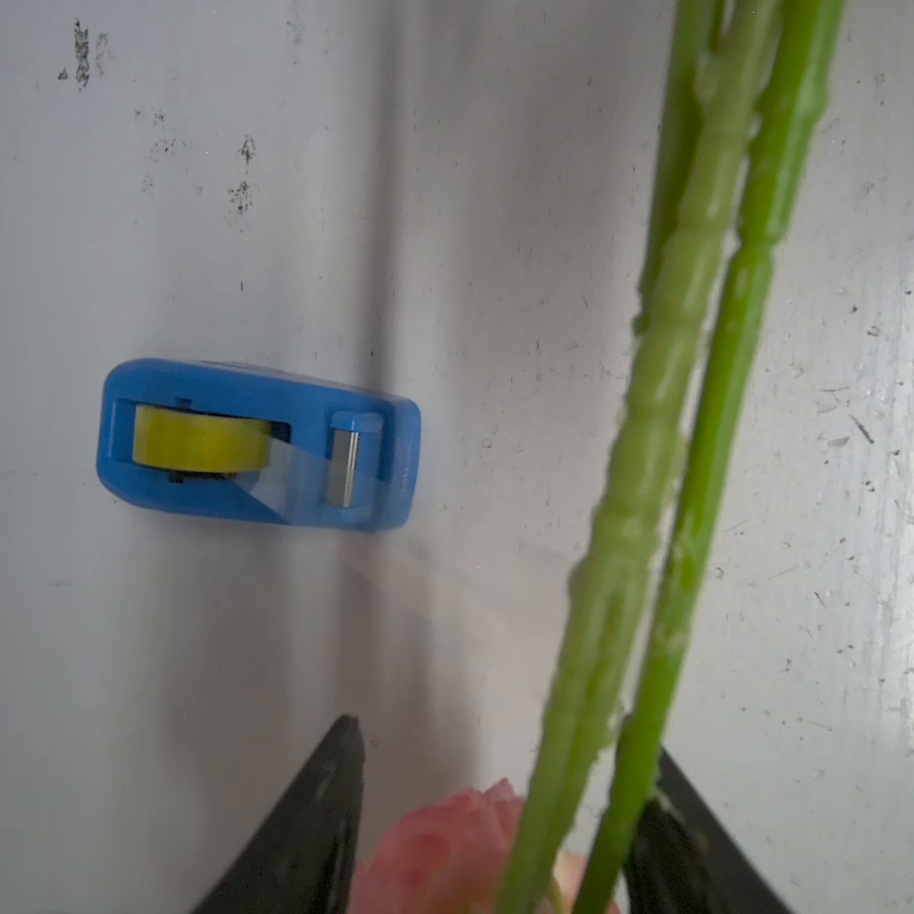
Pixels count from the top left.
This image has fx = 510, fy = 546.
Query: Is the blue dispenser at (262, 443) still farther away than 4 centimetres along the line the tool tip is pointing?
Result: yes
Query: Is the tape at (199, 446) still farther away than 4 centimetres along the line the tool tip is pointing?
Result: yes
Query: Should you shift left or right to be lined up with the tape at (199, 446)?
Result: left
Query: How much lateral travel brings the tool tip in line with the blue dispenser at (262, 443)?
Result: left by 8.3 centimetres
